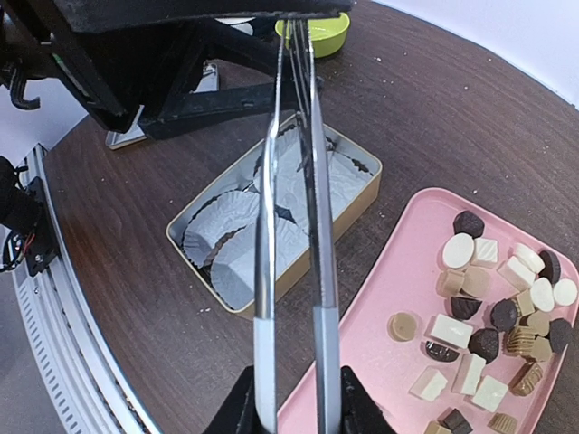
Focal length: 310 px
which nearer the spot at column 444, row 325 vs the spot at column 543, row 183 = spot at column 444, row 325
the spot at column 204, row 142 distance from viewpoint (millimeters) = 387
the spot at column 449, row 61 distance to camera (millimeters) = 399
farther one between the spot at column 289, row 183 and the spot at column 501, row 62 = spot at column 501, row 62
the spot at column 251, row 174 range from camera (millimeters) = 330
